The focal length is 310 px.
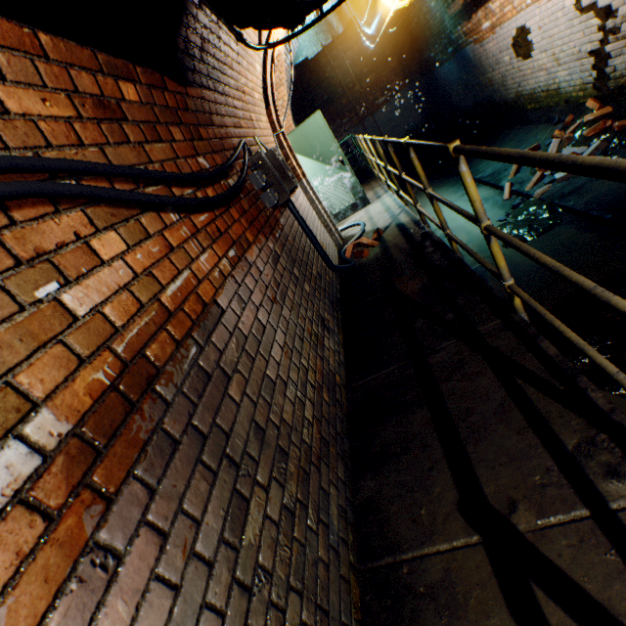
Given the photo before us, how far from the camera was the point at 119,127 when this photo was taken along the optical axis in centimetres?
138

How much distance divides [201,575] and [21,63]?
5.39 ft

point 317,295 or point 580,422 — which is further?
point 317,295

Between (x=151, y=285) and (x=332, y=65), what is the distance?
44.3 ft

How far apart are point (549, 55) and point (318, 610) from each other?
7.96 meters

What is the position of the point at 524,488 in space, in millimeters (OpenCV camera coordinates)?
(953, 790, 1408)

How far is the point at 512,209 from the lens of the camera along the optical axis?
529cm

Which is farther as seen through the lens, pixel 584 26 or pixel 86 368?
pixel 584 26

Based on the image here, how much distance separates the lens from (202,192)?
1919 mm

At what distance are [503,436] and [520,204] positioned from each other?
480cm

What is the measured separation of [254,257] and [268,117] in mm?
3760

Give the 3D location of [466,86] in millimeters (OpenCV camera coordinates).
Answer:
(4214, -6234, 8617)

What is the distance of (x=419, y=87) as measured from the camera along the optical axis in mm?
11359

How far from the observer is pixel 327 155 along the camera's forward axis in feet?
21.5

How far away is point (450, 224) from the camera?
6215 mm

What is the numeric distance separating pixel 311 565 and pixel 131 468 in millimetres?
891

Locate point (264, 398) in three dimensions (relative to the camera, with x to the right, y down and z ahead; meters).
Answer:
(-0.24, 0.42, 1.53)

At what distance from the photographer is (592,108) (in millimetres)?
4832

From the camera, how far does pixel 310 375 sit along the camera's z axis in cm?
214

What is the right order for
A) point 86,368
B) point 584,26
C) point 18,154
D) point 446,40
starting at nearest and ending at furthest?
point 86,368 → point 18,154 → point 584,26 → point 446,40

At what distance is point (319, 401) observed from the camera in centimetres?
206

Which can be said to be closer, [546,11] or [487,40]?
[546,11]

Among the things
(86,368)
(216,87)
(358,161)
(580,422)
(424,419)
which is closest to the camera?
(86,368)
